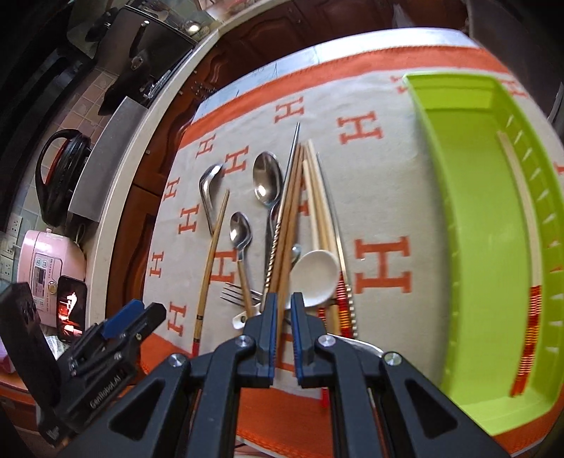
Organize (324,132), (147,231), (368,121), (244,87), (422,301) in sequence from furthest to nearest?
(147,231), (244,87), (324,132), (368,121), (422,301)

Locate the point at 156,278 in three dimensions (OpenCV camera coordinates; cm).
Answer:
(-21.7, 6.1, 32.4)

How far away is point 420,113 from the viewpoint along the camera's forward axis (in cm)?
13.0

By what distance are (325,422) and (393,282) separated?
13.7 centimetres

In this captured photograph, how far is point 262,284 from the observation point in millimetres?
211

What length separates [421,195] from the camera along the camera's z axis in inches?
6.07

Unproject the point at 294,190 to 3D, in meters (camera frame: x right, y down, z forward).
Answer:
(0.012, -0.053, 0.212)

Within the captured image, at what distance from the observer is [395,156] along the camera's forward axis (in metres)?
0.17

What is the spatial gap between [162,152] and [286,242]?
48.7cm

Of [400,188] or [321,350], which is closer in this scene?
[321,350]

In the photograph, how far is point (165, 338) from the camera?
0.901 feet

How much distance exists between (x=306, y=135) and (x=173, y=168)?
313mm

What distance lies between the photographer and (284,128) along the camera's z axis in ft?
0.85

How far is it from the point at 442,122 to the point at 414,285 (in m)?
0.17

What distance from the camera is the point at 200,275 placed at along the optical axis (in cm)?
26.3

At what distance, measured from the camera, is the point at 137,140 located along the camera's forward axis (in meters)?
0.38

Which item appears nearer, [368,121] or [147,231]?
[368,121]

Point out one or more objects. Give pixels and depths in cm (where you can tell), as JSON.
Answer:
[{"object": "pink cooker", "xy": [46, 267]}, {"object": "green tray", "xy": [476, 219]}, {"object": "phone", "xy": [72, 303]}, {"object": "brown chopsticks", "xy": [288, 219], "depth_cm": 20.2}]
